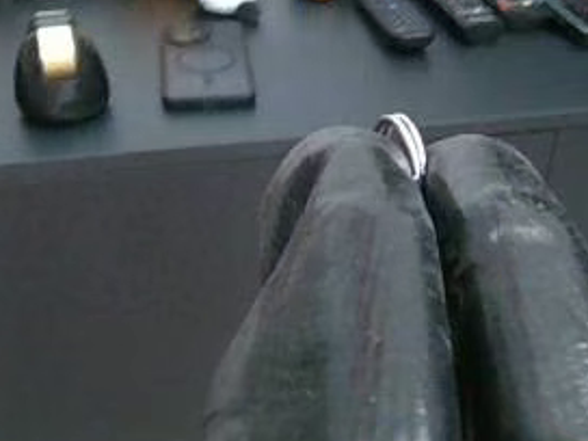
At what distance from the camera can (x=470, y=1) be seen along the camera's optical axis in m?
0.830

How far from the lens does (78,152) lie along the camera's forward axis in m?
0.647

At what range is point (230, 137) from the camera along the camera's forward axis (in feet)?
2.183

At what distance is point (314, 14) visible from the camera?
2.769ft

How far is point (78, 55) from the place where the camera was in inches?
25.88

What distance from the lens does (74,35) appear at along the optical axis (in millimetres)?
657

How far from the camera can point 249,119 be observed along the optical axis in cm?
68.6

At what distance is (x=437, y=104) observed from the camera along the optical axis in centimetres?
71.2

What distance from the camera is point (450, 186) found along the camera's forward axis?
81 mm

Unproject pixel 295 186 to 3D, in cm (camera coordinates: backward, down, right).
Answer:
(-8.4, -0.3, 0.0)

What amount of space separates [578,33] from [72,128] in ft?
1.532

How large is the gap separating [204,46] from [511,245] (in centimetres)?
71.8

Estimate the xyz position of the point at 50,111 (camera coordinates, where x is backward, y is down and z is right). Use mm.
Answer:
(-666, -84, -183)

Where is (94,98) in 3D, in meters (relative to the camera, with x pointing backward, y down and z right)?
(-0.676, -0.095, -0.153)
